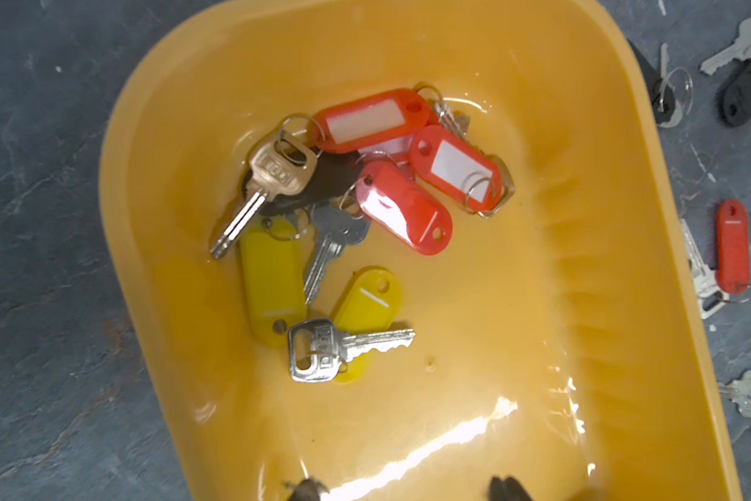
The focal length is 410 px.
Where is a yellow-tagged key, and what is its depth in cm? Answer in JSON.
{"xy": [269, 258], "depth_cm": 16.3}
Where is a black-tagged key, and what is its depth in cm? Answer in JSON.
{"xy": [338, 166], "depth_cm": 16.6}
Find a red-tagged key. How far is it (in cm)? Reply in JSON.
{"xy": [399, 204], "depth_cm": 17.0}
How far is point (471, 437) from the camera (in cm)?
18.9
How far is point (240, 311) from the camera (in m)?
0.161
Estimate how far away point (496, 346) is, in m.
0.192
